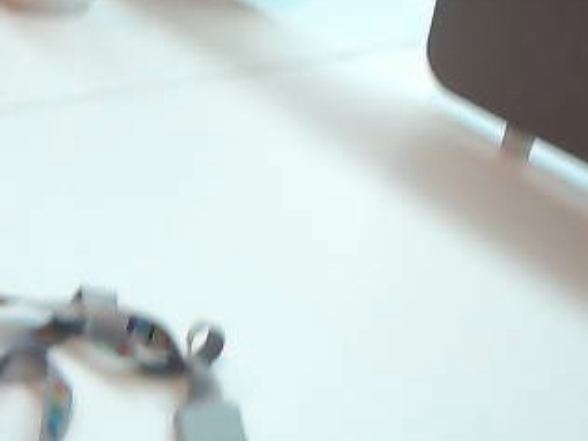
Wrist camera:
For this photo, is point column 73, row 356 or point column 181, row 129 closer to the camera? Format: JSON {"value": "point column 73, row 356"}
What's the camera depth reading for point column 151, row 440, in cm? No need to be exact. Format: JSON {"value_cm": 34}
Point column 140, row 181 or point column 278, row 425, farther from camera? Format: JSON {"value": "point column 140, row 181"}
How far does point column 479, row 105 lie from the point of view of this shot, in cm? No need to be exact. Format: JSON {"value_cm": 64}
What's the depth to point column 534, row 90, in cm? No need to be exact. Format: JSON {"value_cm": 59}
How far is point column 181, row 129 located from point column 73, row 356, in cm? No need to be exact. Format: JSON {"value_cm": 24}
